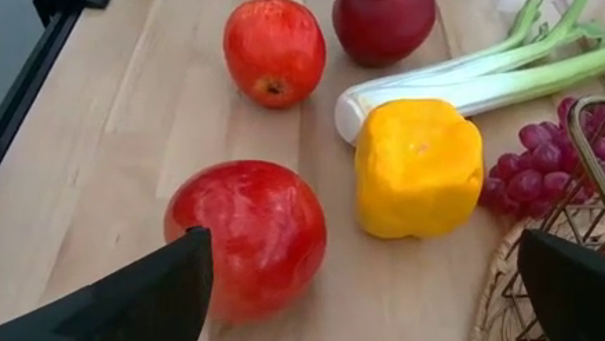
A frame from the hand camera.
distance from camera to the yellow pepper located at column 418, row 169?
22.9 centimetres.
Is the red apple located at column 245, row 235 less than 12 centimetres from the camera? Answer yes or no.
No.
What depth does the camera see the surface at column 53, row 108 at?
33.1 centimetres.
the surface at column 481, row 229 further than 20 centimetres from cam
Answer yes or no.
Yes.
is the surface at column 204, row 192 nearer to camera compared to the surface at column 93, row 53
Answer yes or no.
Yes.
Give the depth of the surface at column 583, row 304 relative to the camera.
8.1 centimetres.
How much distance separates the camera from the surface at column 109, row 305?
6.9 centimetres.
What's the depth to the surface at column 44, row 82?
34.7 centimetres.
